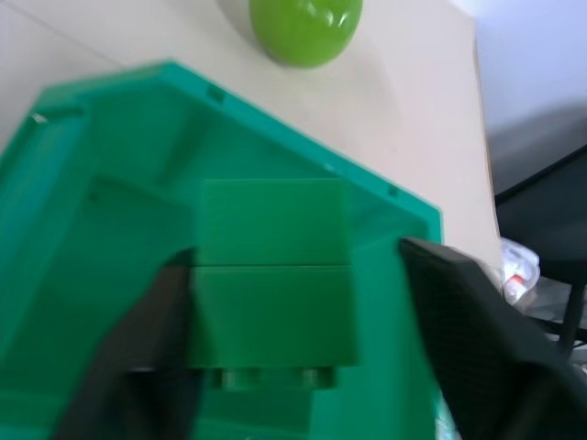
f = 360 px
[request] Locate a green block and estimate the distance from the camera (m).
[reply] (272, 274), 0.080 meters
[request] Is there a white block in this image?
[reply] No.
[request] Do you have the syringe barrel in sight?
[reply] No.
